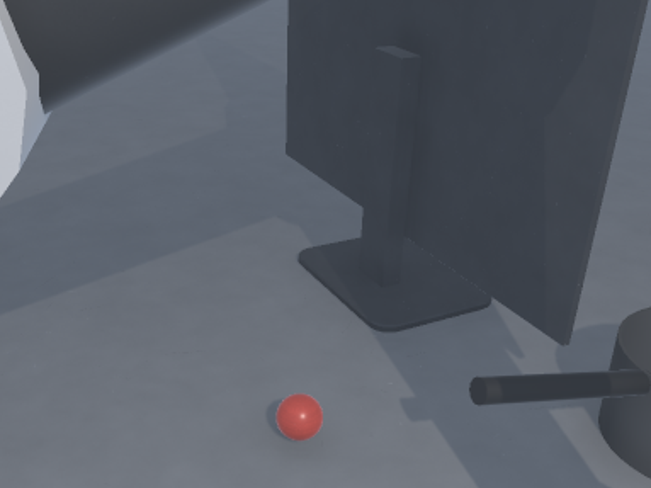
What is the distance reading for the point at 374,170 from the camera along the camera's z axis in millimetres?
936

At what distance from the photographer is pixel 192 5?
217mm

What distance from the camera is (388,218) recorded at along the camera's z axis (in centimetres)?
92.7

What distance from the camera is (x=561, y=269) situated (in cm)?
72.9

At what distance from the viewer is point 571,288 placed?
72.1 centimetres

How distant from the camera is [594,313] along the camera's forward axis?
948mm

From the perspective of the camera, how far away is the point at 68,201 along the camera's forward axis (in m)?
1.196
